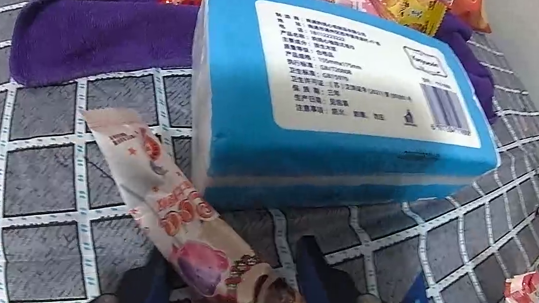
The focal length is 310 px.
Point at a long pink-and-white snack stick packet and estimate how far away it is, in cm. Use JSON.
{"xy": [246, 295], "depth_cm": 9.5}
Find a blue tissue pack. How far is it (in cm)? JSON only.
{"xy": [318, 103], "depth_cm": 10.0}
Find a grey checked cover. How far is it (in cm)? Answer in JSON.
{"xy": [13, 217], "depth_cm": 10.9}
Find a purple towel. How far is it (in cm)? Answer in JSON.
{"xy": [103, 21], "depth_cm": 13.2}
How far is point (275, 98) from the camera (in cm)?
9.6
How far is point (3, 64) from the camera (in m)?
0.140
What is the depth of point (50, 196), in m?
0.118
